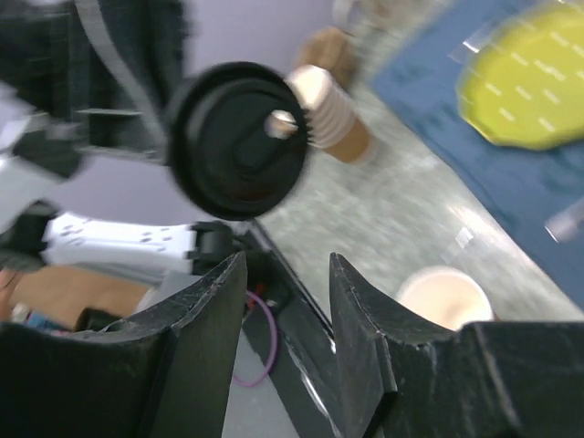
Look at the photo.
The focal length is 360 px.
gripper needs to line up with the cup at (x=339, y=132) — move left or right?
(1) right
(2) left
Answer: (1)
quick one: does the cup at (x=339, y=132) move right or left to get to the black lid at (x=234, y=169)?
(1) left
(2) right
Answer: (1)
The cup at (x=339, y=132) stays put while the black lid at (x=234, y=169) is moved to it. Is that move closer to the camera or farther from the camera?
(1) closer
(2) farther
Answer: (2)
